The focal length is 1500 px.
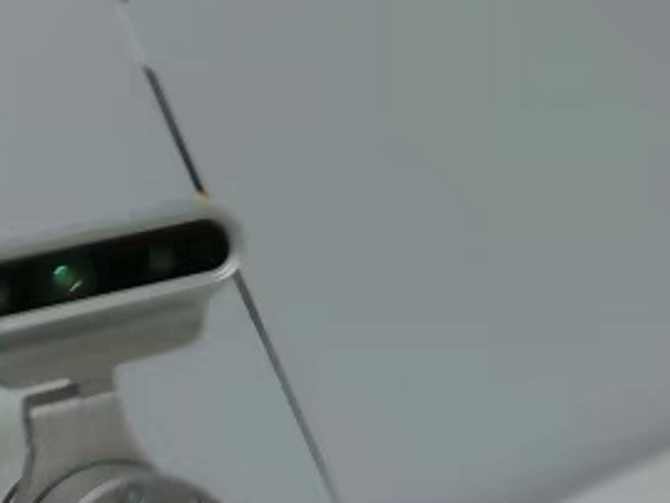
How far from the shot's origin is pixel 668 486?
83.6cm

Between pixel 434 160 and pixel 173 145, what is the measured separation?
0.15m

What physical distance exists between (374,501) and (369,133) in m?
0.21

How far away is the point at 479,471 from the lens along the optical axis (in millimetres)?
892

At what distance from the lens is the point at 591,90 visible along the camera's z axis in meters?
0.87

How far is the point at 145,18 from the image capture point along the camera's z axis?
828 millimetres

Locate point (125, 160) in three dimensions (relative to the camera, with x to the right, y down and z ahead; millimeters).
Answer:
(-115, -50, 830)

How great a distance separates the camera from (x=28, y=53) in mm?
815

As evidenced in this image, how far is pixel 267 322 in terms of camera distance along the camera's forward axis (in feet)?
2.85

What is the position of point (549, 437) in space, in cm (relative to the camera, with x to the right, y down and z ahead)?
(12.6, 10.9, 89.5)

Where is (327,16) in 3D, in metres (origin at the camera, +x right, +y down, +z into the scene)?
(-0.004, -0.133, 0.845)

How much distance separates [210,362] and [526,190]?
8.19 inches

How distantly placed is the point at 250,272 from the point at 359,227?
0.222ft

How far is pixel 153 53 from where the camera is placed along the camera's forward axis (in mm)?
830

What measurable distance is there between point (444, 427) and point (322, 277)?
11.5 centimetres

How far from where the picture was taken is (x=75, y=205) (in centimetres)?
82.6

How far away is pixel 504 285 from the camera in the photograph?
0.88 metres

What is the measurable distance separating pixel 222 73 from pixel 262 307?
136mm
